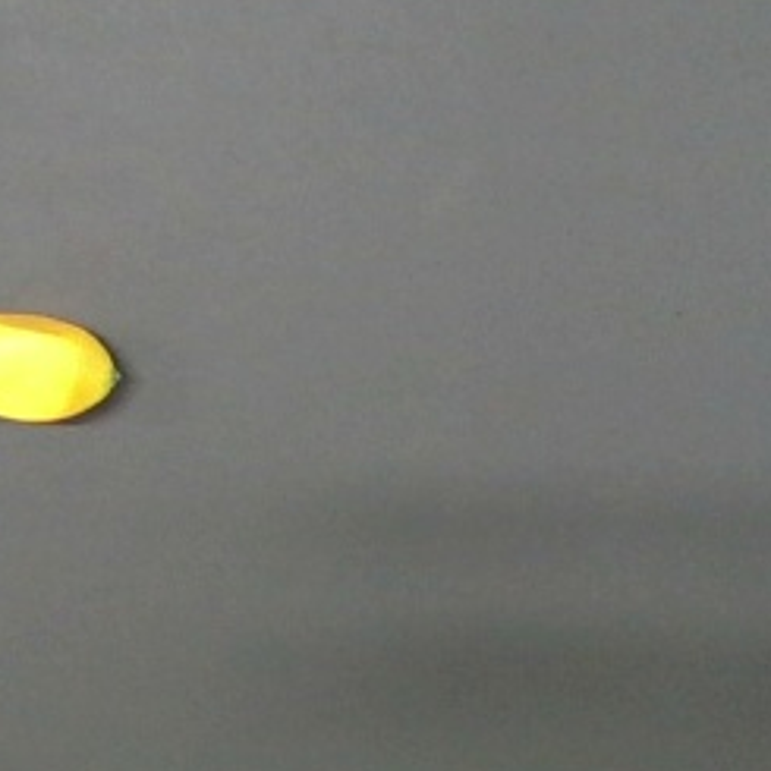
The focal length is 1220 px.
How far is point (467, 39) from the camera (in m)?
0.58
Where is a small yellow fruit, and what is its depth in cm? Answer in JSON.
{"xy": [29, 369], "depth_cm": 60.3}
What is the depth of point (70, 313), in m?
0.62
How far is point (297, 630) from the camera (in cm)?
67.6
